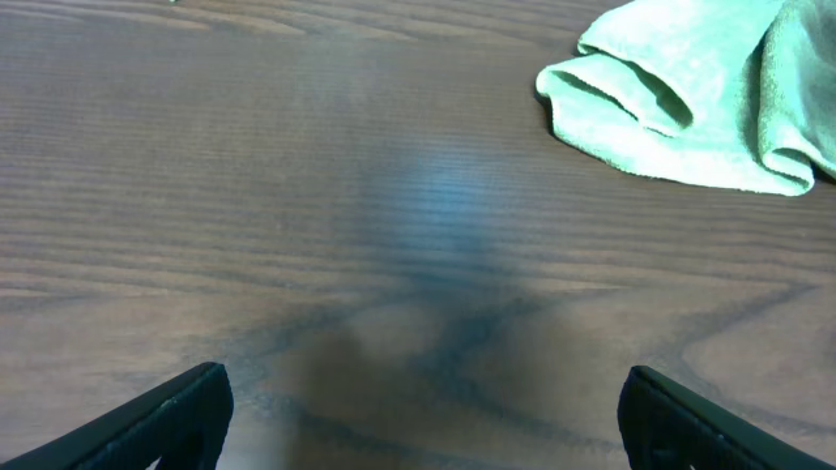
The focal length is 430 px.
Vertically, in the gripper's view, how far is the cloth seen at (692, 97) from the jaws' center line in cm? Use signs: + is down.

-4

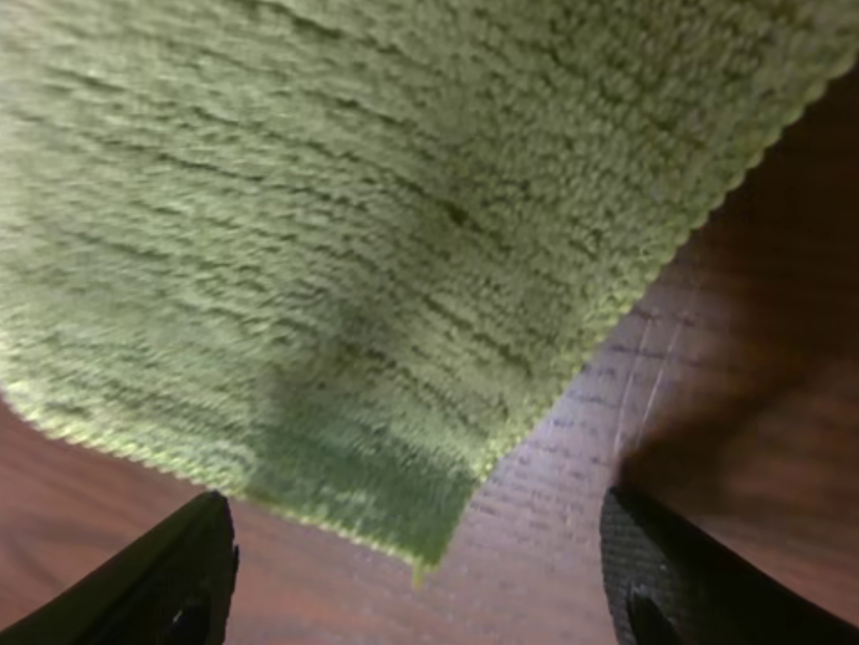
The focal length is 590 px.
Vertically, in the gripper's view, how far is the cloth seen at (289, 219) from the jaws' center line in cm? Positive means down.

-5

